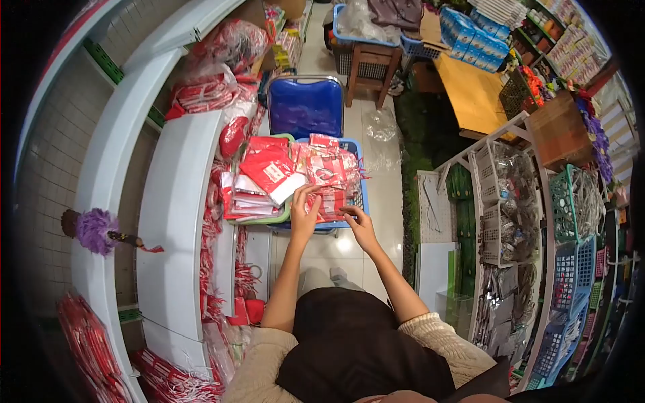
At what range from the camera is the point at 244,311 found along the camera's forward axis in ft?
3.116

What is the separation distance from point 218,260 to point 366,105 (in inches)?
62.29

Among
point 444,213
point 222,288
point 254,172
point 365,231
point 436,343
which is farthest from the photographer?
point 444,213

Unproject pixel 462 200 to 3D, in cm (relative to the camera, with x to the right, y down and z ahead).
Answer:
(93.1, -1.7, 125.0)

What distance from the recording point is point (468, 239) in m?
1.220

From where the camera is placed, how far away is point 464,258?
1237mm

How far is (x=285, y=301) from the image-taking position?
40.3 cm

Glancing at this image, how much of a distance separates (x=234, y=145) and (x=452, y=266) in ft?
4.992

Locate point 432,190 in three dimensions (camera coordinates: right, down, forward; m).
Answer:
(0.756, -0.093, 1.414)

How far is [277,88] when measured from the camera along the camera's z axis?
28.92 inches

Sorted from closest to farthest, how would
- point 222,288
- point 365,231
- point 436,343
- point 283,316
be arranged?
point 436,343, point 283,316, point 365,231, point 222,288

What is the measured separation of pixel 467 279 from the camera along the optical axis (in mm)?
1185

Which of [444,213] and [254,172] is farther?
[444,213]

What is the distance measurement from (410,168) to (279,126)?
1026mm

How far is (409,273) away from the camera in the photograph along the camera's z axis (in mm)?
1314

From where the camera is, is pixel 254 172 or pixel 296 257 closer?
pixel 296 257

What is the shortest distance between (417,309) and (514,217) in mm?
877

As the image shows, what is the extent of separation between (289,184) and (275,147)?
20.0 cm

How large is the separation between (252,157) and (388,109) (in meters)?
1.308

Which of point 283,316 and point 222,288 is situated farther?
point 222,288

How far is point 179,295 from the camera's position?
1.697ft

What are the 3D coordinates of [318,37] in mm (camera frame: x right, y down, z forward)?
(-140, -1846, 1758)

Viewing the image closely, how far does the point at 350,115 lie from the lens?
5.483 feet
